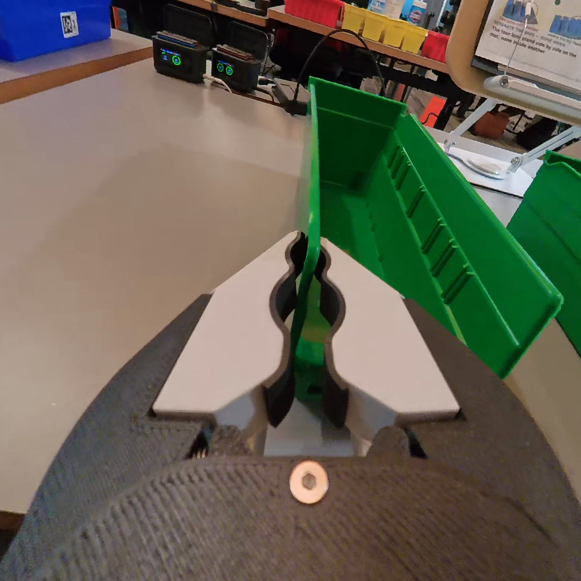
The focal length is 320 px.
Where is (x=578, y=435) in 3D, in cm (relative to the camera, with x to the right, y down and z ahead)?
(18.6, 9.2, 19.9)

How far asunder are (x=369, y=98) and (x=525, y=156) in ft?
1.372

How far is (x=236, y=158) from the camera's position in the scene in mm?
367

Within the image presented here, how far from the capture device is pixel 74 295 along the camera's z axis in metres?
0.199

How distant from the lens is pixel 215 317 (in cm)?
9.0

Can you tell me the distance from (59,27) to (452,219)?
610 mm

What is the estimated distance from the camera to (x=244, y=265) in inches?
9.68

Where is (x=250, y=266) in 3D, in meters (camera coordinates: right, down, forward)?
(-0.013, -0.009, 0.109)

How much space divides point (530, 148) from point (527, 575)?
17.490 feet

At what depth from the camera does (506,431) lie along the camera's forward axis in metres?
0.061

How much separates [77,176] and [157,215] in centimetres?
8.3

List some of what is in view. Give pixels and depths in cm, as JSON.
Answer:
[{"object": "grey table", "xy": [99, 214], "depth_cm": 25.2}, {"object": "long green bin", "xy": [407, 223], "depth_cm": 23.8}]

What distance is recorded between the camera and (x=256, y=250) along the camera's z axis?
0.853 feet

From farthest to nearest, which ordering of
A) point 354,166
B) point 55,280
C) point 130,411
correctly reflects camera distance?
point 354,166
point 55,280
point 130,411

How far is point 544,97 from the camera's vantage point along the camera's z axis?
1.190 ft

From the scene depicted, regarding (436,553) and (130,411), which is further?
(130,411)

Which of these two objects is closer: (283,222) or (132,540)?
(132,540)

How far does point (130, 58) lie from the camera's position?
0.556 metres
